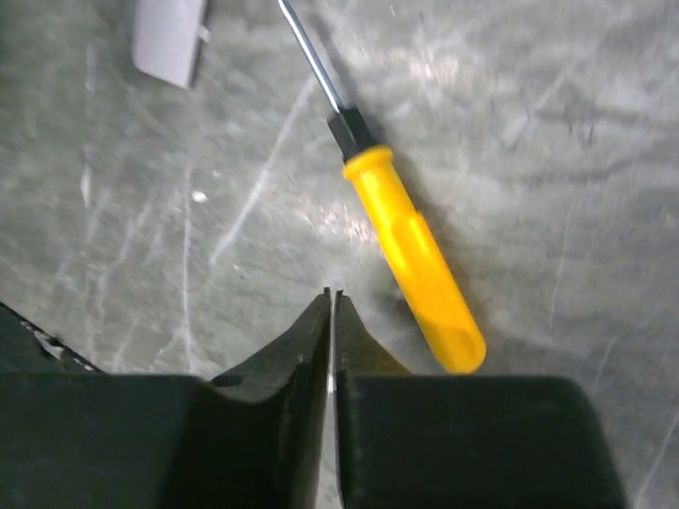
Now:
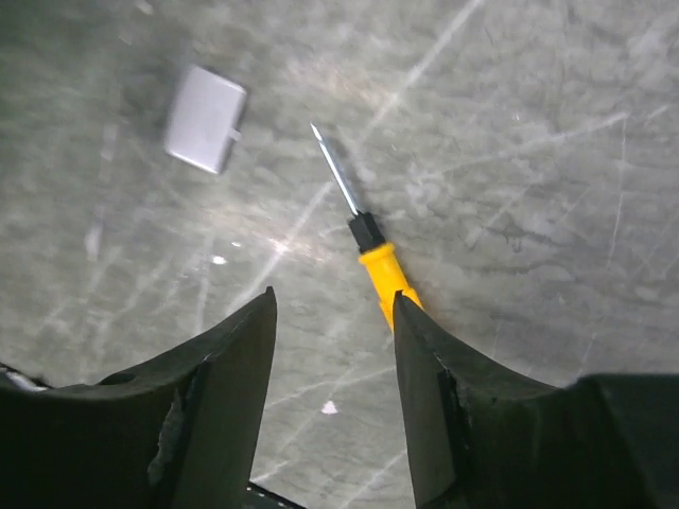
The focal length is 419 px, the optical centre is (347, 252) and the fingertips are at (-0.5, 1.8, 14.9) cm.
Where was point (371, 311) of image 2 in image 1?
[371, 252]
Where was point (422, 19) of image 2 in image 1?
out of view
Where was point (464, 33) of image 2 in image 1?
out of view
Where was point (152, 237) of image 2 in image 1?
[135, 175]
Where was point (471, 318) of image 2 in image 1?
[515, 258]
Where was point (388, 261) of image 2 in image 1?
[380, 174]
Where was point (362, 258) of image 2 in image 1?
[346, 171]
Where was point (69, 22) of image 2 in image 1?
out of view
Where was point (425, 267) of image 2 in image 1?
[444, 184]
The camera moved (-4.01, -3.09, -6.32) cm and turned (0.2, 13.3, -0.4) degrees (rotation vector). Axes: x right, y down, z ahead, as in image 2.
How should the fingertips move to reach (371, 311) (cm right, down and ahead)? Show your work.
Match in image 1: (371, 252)
Lens distortion: small
With the camera's turn undone = (371, 252) rotated by (-0.2, -13.3, 0.4) degrees = (273, 253)
Parallax in x = 273 - 371 = -98 px
Pixels from centre = 273 - 347 = -74 px
Depth = (focal length × move right - pixels from centre × move ahead) / parallax = (419 × (-4.01) - (-74) × (-6.32)) / (-98) = (-1680.19 - 467.68) / (-98) = -2147.87 / (-98) = 21.9 cm
Right of the camera = (x - centre x) × depth / focal length = (371 - 347) × 21.9 / 419 = 1.3 cm
Down from the camera = (y - centre y) × depth / focal length = (311 - 252) × 21.9 / 419 = 3.1 cm
From the fingertips = (right, down, depth) - fingertips = (1.3, 3.1, 21.9) - (-0.5, 1.8, 14.9) = (1.8, 1.3, 7.0) cm
Between the fingers? no
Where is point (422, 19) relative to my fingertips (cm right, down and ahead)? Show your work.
Match in image 1: out of view, so can't triangulate
Estimated depth ≈ 19.2 cm
Right of the camera = (x - centre x) × depth / focal length = (422 - 347) × 19.2 / 419 = 3.4 cm
Down from the camera = (y - centre y) × depth / focal length = (19 - 252) × 19.2 / 419 = -10.7 cm
From the fingertips = (right, down, depth) - fingertips = (3.4, -10.7, 19.2) - (-0.5, 1.8, 14.9) = (3.9, -12.5, 4.3) cm
Between the fingers? no
